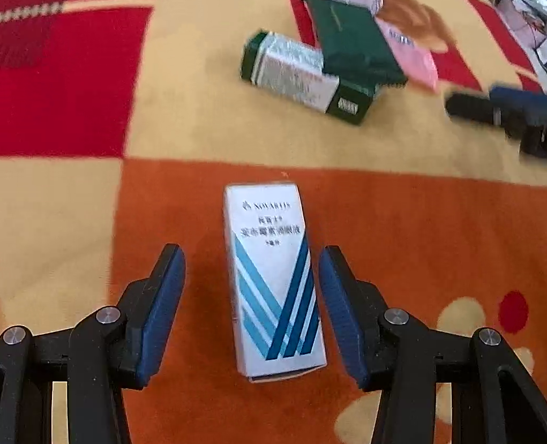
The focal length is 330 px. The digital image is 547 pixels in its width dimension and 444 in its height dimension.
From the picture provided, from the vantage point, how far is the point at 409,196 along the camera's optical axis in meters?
0.171

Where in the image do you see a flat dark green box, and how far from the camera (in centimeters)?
(355, 38), 16.2 centimeters

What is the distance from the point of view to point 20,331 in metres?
0.066

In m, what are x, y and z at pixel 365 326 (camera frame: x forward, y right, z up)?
(0.082, 0.024, -0.028)

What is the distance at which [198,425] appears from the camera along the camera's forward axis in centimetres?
11.7

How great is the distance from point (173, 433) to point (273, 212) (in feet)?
0.334

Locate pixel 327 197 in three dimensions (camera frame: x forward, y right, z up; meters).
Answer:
(0.161, 0.026, 0.012)

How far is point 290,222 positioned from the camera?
0.123 metres

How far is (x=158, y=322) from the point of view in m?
0.086

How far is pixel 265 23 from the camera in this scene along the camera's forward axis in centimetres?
19.3

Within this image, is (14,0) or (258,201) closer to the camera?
(258,201)

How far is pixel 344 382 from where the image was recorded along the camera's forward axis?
0.134 meters

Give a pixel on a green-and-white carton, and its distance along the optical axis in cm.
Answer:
[306,76], 15.8 cm

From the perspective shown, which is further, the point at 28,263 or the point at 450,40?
the point at 450,40

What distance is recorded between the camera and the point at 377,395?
0.134 meters

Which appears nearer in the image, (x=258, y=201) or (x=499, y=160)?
(x=258, y=201)

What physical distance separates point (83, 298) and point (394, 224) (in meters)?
0.152

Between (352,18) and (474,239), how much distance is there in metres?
0.155

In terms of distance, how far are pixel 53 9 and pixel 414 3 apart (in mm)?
318
